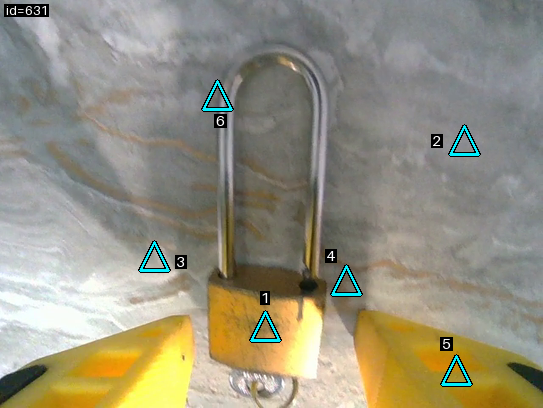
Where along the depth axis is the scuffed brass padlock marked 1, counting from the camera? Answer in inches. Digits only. 3.2
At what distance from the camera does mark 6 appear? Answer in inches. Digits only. 2.9
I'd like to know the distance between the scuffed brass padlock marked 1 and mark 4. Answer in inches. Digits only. 1.0
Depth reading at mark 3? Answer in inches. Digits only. 3.7
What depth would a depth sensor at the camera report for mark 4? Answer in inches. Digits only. 3.5
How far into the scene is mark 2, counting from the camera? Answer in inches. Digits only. 2.8
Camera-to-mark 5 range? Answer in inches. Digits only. 2.8
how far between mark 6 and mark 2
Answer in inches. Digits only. 2.2
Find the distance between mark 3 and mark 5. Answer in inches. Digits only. 3.1
